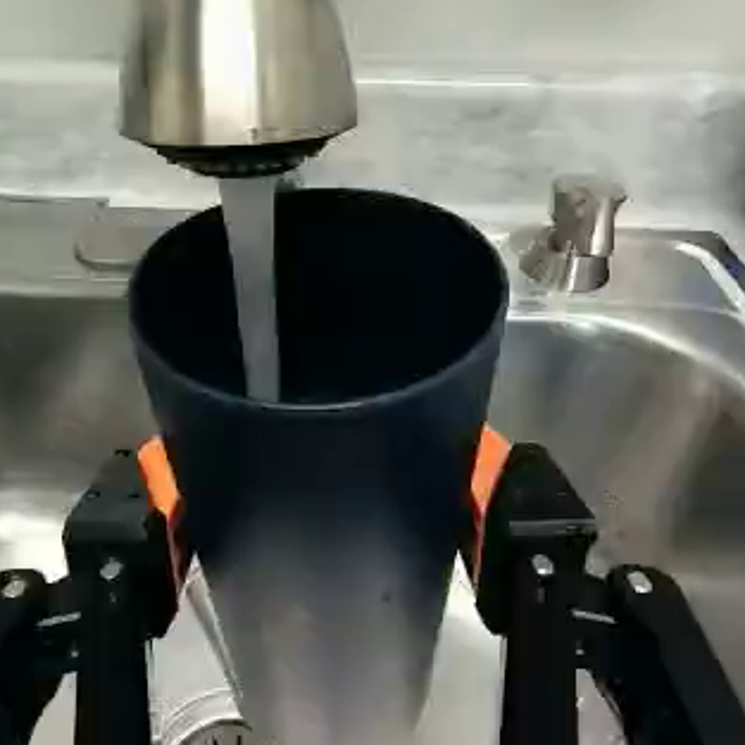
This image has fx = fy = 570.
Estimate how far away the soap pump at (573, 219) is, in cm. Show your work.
Real size ≈ 6.9 cm
Edge pixels: (559, 291), (583, 175)
Size in pixels = sqrt((583 - 559)^2 + (291 - 175)^2) = 118 px
Depth = focal length * real size / size in pixels = 570 * 6.9 / 118 = 33.3 cm
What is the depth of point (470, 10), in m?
0.37
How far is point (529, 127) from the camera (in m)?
0.39
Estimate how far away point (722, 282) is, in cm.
34.7
